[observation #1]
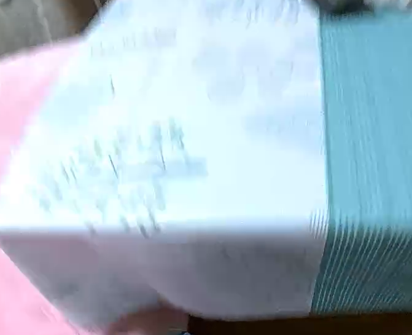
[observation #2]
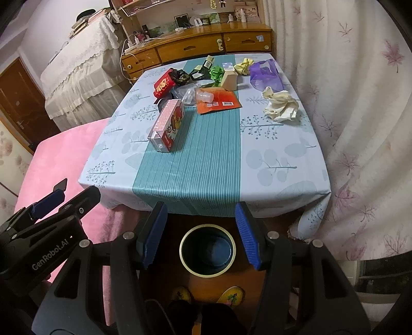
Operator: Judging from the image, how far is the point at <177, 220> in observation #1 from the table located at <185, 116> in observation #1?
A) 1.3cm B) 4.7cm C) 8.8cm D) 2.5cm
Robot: C) 8.8cm
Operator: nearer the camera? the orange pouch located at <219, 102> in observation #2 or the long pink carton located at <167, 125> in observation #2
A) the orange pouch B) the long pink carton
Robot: B) the long pink carton
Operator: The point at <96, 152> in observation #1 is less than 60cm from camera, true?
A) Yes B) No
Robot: A) Yes
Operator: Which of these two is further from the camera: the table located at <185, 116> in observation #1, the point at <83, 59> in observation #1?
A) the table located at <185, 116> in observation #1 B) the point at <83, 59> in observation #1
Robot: B) the point at <83, 59> in observation #1
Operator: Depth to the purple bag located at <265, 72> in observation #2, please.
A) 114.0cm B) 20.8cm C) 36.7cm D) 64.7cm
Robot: C) 36.7cm
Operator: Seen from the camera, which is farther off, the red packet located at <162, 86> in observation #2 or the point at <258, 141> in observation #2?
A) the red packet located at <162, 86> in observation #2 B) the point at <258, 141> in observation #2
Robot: A) the red packet located at <162, 86> in observation #2
